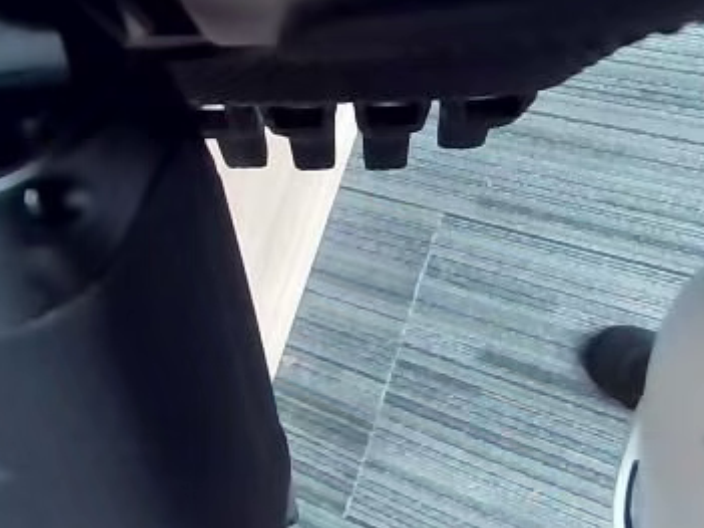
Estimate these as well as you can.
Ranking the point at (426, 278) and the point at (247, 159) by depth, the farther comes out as the point at (426, 278).
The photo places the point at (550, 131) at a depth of 0.58 meters.
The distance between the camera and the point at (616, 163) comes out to 0.57 meters.
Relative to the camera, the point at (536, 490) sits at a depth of 0.56 meters.
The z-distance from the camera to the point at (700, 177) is 0.55 meters.
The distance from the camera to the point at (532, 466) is 0.56 meters.
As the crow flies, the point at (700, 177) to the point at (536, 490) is 0.31 meters.
